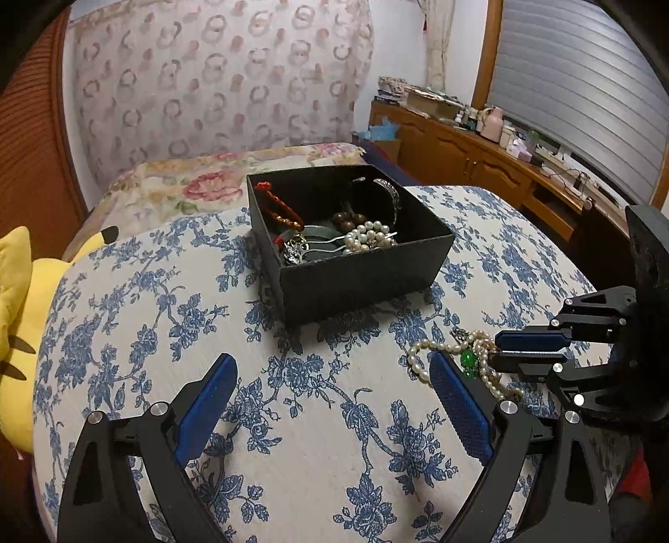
Please verify whether the lens is less than 3.2 in from the surface at x=518, y=369.
No
Please verify whether the lens is less than 40 in from the surface at x=357, y=64.
No
Please verify whether the lens is less than 20 in from the surface at x=228, y=169.
No
Please verify whether the lens is less than 4 in from the surface at x=374, y=234.
No
Please verify whether the lens is less than 5 in from the surface at x=169, y=323.
No
